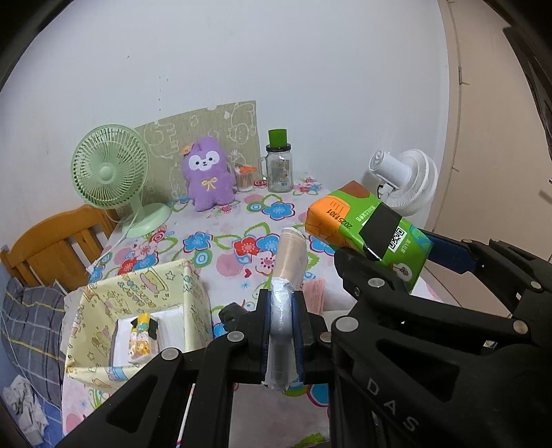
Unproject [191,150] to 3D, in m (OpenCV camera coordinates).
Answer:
(-0.262, -0.275, 0.564)

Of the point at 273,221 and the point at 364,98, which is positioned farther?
the point at 364,98

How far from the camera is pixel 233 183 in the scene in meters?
0.613

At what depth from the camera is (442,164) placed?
914mm

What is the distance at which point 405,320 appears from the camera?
63mm

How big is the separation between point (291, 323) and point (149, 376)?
72 mm

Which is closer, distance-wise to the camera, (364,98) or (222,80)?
(222,80)

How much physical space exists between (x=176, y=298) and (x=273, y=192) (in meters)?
0.445

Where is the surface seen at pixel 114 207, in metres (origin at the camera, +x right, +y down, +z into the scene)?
(-0.427, -0.087, 0.430)

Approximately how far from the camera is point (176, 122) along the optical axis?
533 mm

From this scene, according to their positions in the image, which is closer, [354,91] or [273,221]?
[273,221]

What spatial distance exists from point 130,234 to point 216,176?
305 millimetres

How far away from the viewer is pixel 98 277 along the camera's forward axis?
38.7 centimetres

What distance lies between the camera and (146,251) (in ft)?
1.505

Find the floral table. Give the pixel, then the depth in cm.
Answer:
[221,227], 50.6 cm

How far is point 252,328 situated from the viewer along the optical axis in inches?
3.14

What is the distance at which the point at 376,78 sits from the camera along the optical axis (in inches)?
23.69

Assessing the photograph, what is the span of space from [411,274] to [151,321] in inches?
12.56

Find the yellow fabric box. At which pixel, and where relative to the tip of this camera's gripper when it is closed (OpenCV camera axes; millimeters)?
(138,310), offset (-232, 81, 154)
